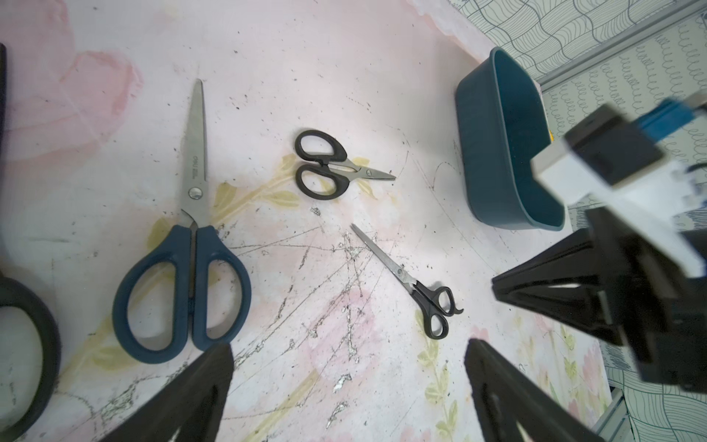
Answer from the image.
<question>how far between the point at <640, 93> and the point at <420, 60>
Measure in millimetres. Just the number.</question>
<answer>595</answer>
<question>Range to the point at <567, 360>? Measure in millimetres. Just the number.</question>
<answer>429</answer>
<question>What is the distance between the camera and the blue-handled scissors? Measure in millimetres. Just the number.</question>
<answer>155</answer>
